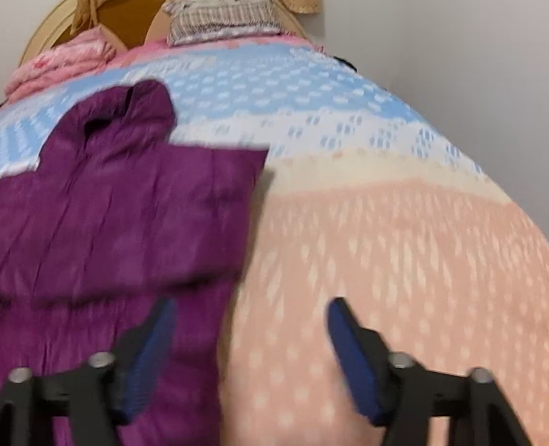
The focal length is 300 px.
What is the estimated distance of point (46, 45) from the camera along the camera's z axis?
3.778ft

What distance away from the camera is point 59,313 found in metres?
0.172

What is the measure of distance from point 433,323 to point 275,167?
9.66 inches

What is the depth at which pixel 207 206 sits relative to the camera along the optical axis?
252 mm

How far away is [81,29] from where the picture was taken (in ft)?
3.800

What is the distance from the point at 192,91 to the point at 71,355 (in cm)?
58.8

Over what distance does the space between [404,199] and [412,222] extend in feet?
0.116

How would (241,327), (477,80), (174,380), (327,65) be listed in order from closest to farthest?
(174,380) → (241,327) → (327,65) → (477,80)

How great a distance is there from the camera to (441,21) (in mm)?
1026

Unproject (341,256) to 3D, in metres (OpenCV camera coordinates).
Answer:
(0.056, 0.028, 0.243)

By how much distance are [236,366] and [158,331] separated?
0.333 feet

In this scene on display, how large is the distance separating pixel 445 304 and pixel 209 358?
17.9 cm

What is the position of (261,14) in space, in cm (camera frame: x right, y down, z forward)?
(-3.7, -105.6, 122.6)

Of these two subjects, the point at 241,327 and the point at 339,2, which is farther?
the point at 339,2

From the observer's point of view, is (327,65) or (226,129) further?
(327,65)

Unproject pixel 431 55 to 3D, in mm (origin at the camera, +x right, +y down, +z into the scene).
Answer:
(855, -877, 1216)

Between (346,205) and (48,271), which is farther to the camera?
(346,205)

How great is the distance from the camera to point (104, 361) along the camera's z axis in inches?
2.59

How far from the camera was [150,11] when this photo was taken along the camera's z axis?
122.5 centimetres

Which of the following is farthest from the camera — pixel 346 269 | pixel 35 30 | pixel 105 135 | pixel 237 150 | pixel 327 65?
pixel 35 30

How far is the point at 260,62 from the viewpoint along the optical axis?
77.2 centimetres

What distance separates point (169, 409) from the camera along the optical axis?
13.6 cm

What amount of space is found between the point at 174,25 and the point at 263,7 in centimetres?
46.8
